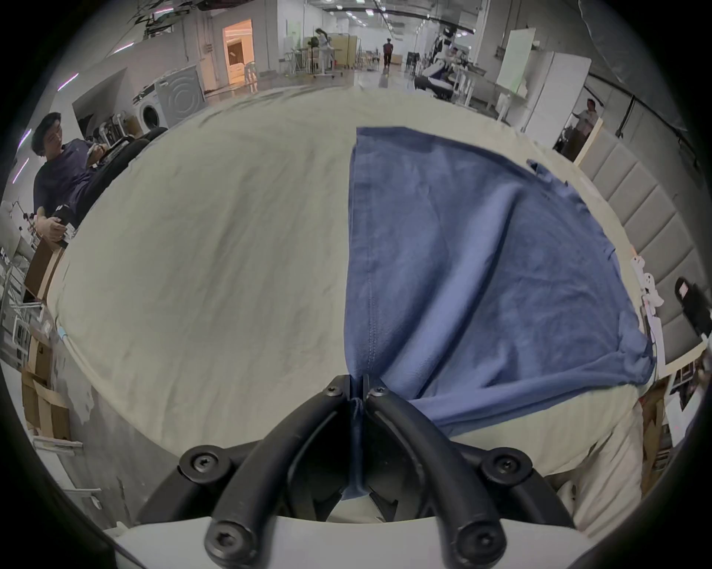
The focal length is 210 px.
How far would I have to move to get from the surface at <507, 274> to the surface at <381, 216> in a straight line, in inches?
About 5.8 inches.
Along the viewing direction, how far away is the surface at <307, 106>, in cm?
Depth: 42.1 centimetres.
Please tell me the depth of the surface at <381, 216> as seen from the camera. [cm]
20.4 centimetres or so.
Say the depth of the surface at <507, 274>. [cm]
Close to 18.8 centimetres.
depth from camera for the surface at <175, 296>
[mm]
155 millimetres, roughly.
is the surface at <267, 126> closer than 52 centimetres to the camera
yes
